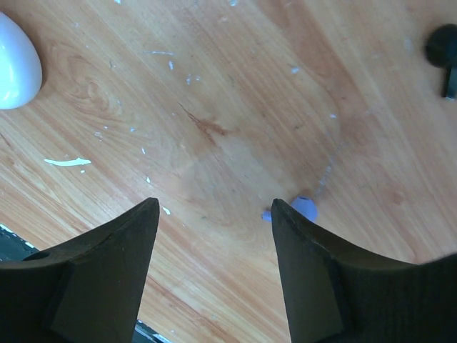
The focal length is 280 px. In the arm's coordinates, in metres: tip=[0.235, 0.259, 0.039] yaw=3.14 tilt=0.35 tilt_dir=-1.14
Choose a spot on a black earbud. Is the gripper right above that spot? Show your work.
Black earbud: pixel (441, 42)
Spot straight below the gripper: (221, 182)
Gap right in the picture: about 0.089 m
Gap up in the picture: about 0.080 m
Picture right, in the arm's axes = (cos(yaw), sin(yaw)) = (cos(3.14), sin(3.14)) = (-1.000, 0.002)
Picture up, in the arm's axes = (-sin(yaw), cos(yaw)) = (-0.002, -1.000)
Move = gap right * picture right + gap up * picture up = 0.089 * (-1.000, 0.002) + 0.080 * (-0.002, -1.000) = (-0.089, -0.080) m
New position = tip + move = (0.235, 0.259) + (-0.089, -0.080) = (0.146, 0.179) m
Length of the move = sqrt((-0.089)^2 + (-0.080)^2) = 0.120 m
Lined up (within 0.02 m)? 0.120 >= 0.02, so no
